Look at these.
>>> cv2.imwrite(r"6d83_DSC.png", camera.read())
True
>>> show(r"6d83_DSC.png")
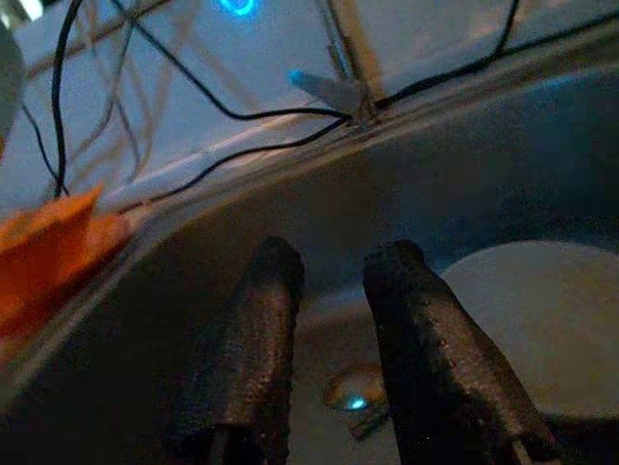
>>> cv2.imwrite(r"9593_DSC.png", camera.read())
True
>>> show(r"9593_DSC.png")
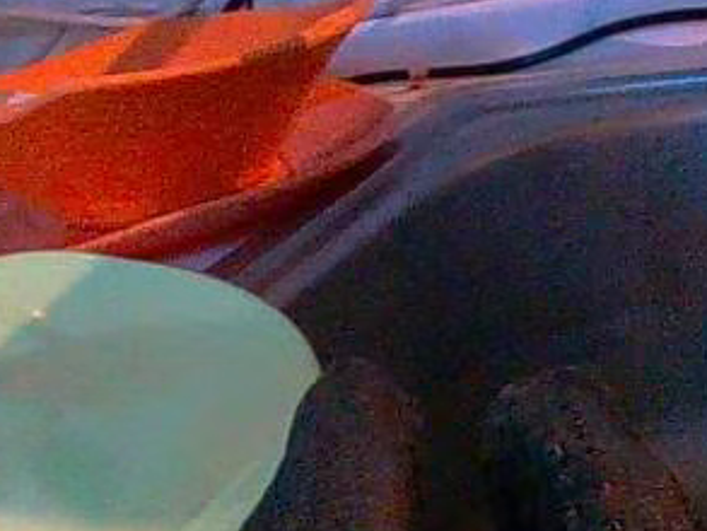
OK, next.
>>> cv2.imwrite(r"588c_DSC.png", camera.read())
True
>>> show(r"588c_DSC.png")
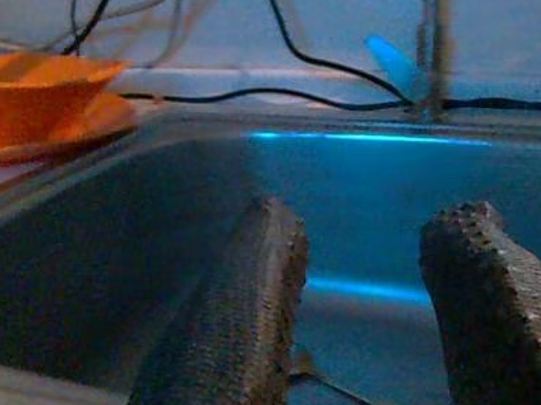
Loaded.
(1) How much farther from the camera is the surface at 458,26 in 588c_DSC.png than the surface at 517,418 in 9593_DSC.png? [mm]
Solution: 407 mm.
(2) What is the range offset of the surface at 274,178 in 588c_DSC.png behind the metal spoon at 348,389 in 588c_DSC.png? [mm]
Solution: About 83 mm.
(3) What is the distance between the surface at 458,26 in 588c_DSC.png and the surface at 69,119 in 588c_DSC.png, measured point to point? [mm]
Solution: About 357 mm.
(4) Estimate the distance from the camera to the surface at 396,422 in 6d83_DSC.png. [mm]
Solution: About 71 mm.
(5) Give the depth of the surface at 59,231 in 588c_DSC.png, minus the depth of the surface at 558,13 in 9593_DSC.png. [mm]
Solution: -93 mm.
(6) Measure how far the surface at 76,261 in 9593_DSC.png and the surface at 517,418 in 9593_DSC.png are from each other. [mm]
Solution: About 200 mm.
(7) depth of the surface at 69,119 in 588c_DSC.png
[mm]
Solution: About 473 mm.
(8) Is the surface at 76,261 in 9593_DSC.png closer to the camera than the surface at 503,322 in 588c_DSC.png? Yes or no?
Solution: No.
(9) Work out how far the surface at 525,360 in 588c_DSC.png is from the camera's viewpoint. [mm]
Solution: About 63 mm.
